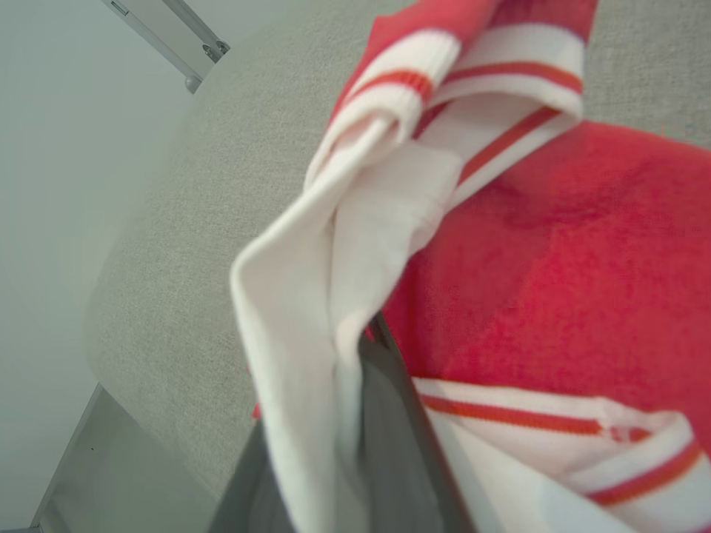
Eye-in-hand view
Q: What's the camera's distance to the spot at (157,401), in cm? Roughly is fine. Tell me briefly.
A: Seen from the camera, the spot at (157,401) lies at a depth of 27 centimetres.
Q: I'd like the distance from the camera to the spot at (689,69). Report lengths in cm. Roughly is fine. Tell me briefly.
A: The camera sees the spot at (689,69) at a depth of 15 centimetres.
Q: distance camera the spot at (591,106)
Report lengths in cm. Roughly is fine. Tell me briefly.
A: The spot at (591,106) lies at roughly 17 centimetres from the camera.
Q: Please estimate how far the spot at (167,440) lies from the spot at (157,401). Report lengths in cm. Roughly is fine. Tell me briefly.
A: The spot at (167,440) and the spot at (157,401) are 3 centimetres apart.
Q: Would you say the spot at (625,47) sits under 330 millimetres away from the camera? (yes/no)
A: yes
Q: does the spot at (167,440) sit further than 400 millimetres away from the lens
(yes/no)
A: no
